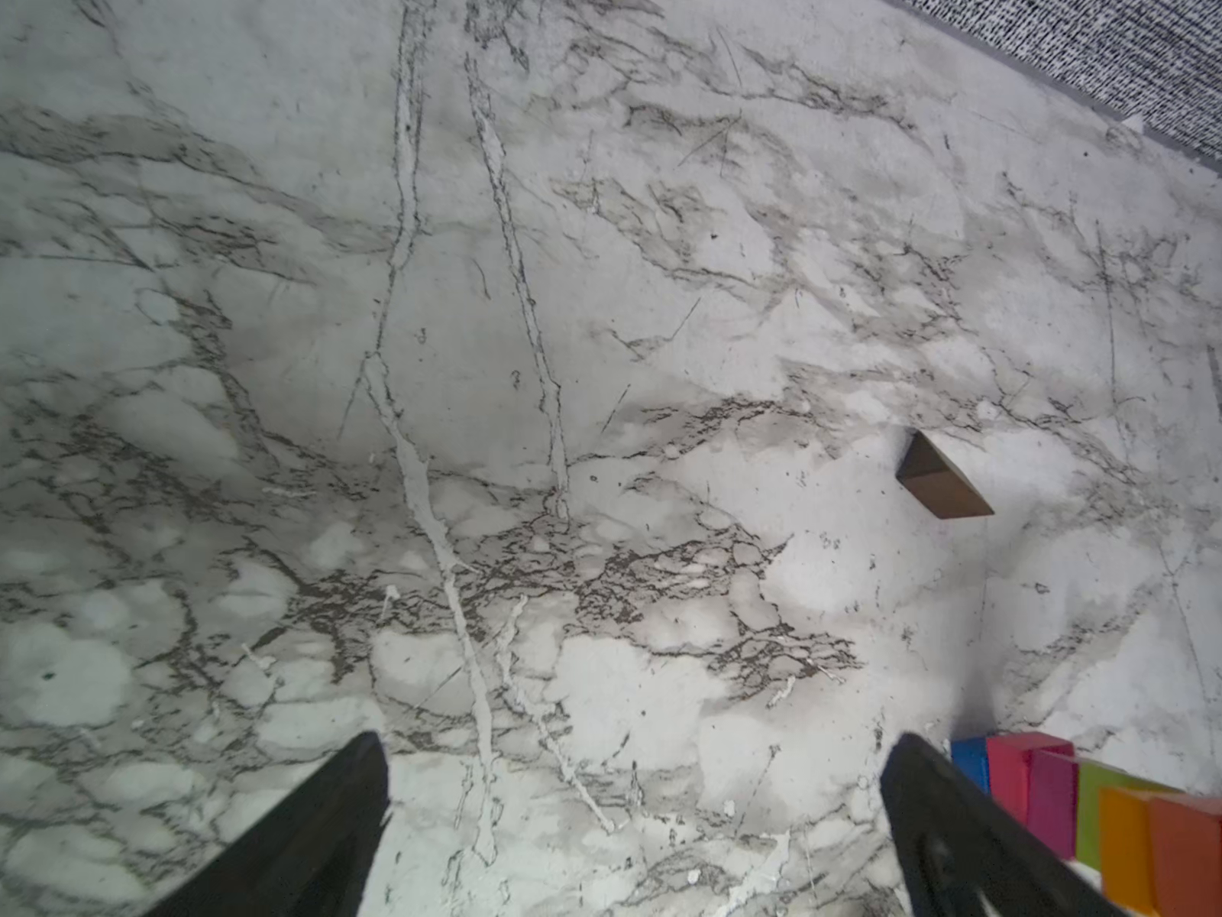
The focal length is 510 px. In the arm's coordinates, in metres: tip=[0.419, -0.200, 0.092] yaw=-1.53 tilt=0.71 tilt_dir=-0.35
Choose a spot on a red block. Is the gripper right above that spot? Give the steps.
Red block: pixel (1007, 750)
Where the gripper would land: (550, 676)
Offset right in the picture ≈ 0.174 m
Offset up in the picture ≈ -0.032 m
Picture right, in the arm's axes = (cos(yaw), sin(yaw)) = (cos(-1.53), sin(-1.53)) = (0.041, -0.999)
Picture up, in the arm's axes = (-sin(yaw), cos(yaw)) = (0.999, 0.041)
Move = offset right × picture right + offset up × picture up = 0.174 × (0.041, -0.999) + (-0.032) × (0.999, 0.041) = (-0.025, -0.175) m
Target = tip + move = (0.419, -0.200) + (-0.025, -0.175) = (0.394, -0.375) m
Length of the move = √((-0.025)² + (-0.175)²) = 0.177 m
Lined up (within 0.02 m)? 0.177 ≥ 0.02, so no
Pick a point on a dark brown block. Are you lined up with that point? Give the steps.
Dark brown block: pixel (931, 479)
Where the gripper would land: (550, 676)
Offset right in the picture ≈ 0.156 m
Offset up in the picture ≈ 0.068 m
Picture right, in the arm's axes = (cos(yaw), sin(yaw)) = (cos(-1.53), sin(-1.53)) = (0.041, -0.999)
Picture up, in the arm's axes = (-sin(yaw), cos(yaw)) = (0.999, 0.041)
Move = offset right × picture right + offset up × picture up = 0.156 × (0.041, -0.999) + 0.068 × (0.999, 0.041) = (0.074, -0.153) m
Target = tip + move = (0.419, -0.200) + (0.074, -0.153) = (0.493, -0.353) m
Length of the move = √(0.074² + (-0.153)²) = 0.170 m
Lined up (within 0.02 m)? 0.170 ≥ 0.02, so no
